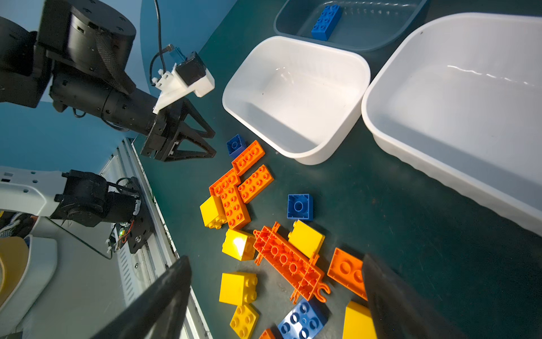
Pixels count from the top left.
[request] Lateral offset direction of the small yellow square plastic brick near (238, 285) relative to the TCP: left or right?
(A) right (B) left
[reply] B
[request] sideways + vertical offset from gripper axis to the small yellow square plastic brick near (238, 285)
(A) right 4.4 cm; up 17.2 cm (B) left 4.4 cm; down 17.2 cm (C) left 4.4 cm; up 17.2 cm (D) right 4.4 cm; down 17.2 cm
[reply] B
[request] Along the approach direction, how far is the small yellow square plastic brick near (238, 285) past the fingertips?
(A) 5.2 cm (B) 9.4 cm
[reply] B
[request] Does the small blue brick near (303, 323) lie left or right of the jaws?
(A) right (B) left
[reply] A
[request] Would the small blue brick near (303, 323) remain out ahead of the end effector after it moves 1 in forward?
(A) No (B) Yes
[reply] B
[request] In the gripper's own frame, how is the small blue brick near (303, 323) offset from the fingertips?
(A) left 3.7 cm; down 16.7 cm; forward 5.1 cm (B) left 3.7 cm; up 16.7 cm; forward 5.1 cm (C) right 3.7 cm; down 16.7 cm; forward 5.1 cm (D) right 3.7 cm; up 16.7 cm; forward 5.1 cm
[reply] C
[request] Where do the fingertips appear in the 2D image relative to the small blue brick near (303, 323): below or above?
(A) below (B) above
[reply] B
